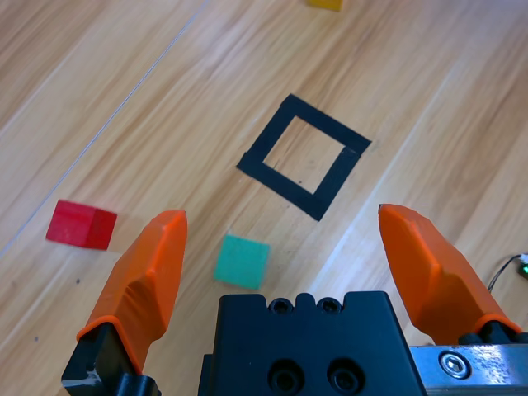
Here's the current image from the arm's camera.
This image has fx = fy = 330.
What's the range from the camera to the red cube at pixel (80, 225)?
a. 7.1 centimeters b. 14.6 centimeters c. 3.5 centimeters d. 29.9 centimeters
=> d
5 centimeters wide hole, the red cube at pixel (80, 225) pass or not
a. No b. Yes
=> b
